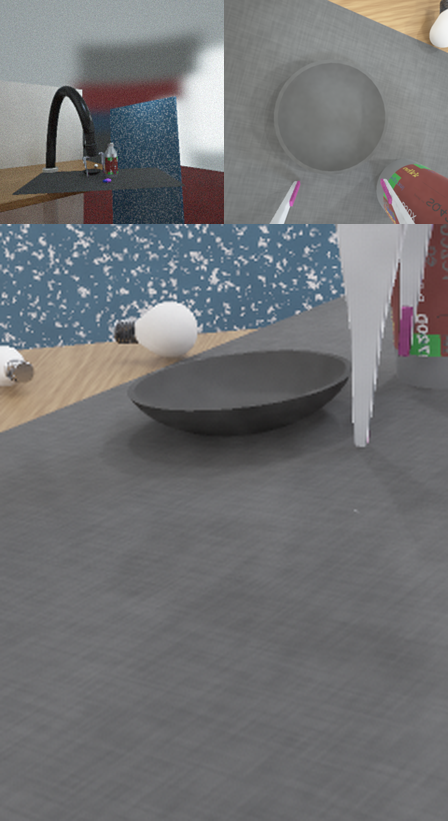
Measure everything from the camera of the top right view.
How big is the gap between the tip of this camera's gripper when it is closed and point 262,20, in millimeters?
165

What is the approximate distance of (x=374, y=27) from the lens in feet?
0.466

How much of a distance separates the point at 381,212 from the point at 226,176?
0.528 feet

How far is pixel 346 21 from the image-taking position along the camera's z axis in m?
0.137

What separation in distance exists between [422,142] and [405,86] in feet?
0.225

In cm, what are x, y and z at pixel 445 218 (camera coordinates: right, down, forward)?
(6.7, 6.4, 8.1)

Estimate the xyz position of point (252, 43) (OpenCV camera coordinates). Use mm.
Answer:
(-74, -61, 123)

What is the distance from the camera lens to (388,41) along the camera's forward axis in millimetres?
145

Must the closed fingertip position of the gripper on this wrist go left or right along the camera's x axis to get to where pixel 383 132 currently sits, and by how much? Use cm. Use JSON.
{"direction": "right", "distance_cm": 4.1}

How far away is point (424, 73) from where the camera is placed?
0.154 meters

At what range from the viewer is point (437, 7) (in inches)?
6.08

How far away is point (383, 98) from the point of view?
0.412ft

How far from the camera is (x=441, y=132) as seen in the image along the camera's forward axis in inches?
6.36

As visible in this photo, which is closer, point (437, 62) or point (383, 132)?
point (383, 132)

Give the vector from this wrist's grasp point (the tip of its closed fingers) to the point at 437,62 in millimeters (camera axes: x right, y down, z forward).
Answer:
(115, -125, 24)

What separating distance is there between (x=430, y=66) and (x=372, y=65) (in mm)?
73

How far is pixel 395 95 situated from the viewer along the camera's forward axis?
5.87 inches

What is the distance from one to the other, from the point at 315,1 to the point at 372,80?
0.094 meters

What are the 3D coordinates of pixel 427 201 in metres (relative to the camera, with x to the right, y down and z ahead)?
(0.065, 0.063, 0.096)

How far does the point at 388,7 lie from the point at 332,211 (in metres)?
0.223

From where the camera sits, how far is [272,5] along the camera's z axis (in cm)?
12.5

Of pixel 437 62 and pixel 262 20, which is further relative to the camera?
pixel 437 62

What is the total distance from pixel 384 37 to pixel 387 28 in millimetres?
10
